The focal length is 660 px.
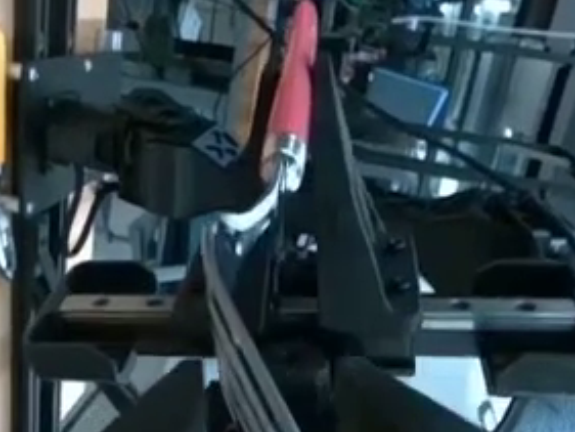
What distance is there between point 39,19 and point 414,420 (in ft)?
1.707

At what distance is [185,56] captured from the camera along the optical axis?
9.490 ft

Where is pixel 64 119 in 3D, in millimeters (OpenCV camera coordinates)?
(-184, -79, 535)

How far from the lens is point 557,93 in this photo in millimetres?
4357

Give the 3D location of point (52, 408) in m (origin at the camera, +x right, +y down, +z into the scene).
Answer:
(-0.254, 0.207, 0.676)

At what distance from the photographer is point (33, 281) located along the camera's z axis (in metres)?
0.574

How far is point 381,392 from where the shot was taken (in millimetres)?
91

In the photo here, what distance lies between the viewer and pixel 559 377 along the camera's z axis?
19.9 cm

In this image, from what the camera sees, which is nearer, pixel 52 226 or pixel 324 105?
pixel 324 105

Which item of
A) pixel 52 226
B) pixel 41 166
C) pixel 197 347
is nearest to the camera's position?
pixel 197 347

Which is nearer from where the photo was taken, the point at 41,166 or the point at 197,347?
the point at 197,347

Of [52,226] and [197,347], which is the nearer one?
[197,347]

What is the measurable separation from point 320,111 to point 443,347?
3.29 inches

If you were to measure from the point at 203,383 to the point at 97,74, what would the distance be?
1.877ft

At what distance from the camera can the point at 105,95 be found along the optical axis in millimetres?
641

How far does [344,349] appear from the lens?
0.665 feet

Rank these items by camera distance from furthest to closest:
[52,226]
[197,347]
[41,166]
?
[52,226]
[41,166]
[197,347]

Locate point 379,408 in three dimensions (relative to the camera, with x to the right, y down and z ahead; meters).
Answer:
(0.012, 0.025, 0.085)

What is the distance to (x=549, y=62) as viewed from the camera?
4299mm

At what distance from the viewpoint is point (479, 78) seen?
14.127ft

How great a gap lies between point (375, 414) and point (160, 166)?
445 mm

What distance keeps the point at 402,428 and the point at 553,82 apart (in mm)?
4624
